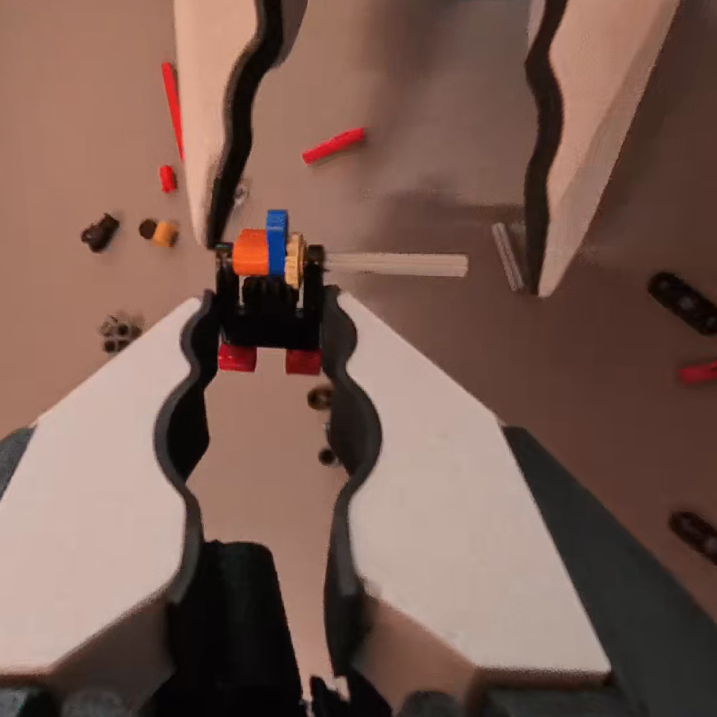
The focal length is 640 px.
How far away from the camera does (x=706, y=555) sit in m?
0.190

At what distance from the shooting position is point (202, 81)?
0.448ft

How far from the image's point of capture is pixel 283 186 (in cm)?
24.2

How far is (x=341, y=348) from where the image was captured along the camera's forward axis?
0.395ft

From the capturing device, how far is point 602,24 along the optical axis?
0.128m

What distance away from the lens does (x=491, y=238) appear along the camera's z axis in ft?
0.729

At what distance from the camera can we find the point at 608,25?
128mm

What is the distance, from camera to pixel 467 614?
70 millimetres

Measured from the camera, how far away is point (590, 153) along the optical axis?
0.134 meters
